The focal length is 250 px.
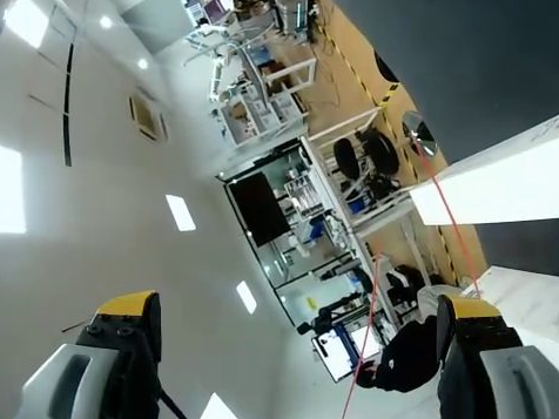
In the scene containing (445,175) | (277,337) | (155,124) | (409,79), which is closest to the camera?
(445,175)

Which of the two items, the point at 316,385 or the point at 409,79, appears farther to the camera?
the point at 316,385

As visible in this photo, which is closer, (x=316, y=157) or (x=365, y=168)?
(x=316, y=157)

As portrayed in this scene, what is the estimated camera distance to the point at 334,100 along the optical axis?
2.737 m

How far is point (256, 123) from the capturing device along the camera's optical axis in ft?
14.098

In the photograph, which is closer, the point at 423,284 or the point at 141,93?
the point at 423,284

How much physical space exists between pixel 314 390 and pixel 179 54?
7.115 metres

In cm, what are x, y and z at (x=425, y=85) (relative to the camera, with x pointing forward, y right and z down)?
(31.4, 23.6, -20.1)

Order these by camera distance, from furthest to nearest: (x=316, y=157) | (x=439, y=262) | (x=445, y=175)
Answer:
(x=439, y=262), (x=316, y=157), (x=445, y=175)

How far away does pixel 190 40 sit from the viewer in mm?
2478

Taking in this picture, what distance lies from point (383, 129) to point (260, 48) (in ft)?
13.197

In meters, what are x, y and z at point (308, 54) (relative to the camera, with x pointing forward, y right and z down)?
(2.667, 0.333, -1.947)

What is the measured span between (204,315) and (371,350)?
2.030 metres

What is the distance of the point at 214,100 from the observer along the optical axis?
2390 mm

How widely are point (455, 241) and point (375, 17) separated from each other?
74.29 inches

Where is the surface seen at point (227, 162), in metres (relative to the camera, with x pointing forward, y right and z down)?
(4.887, -1.068, -0.938)

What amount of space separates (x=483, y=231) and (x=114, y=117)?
141.57 inches

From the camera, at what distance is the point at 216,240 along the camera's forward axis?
4.627 meters

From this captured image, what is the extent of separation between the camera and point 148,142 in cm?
339.1

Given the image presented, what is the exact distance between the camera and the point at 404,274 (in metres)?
2.819

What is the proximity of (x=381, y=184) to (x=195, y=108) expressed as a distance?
4.074m

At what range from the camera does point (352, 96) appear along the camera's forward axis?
220.8 cm

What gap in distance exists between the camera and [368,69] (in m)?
1.672
